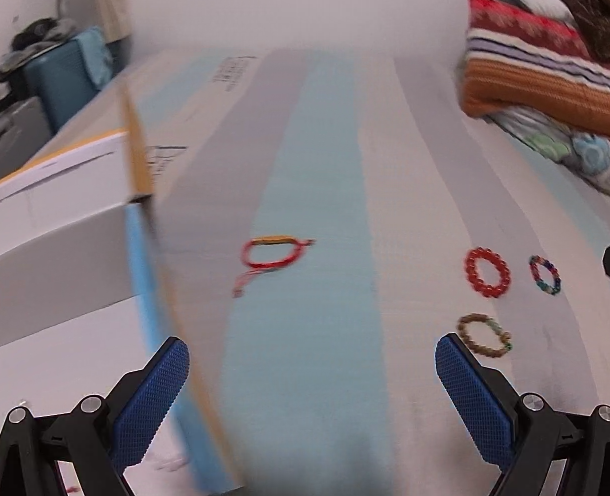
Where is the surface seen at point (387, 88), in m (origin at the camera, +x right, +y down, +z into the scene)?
(0.237, -0.463, 0.785)

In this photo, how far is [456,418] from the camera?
0.746ft

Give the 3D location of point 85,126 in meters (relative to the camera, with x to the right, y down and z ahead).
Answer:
(-0.588, -0.328, 0.623)

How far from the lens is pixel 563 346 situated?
0.884ft

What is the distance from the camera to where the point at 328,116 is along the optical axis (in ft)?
2.101

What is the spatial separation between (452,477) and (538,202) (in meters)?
0.529

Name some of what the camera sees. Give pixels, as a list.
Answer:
- multicolour bead bracelet (545, 275)
- red cord bracelet (271, 252)
- red bead bracelet (487, 272)
- white cardboard box (39, 249)
- brown bead bracelet (485, 335)

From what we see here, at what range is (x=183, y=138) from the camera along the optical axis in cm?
56.6

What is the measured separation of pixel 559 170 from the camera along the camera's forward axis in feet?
1.994

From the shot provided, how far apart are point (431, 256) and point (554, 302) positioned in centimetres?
19.9

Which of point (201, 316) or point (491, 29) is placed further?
point (491, 29)

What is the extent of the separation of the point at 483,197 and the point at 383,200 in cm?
19.7

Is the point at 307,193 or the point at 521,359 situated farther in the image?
the point at 307,193

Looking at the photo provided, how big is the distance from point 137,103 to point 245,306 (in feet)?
2.425

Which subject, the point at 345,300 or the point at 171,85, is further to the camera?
the point at 171,85

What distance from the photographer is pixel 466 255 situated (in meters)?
0.366

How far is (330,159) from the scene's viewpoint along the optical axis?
511mm

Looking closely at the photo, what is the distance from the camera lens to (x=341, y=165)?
19.66 inches
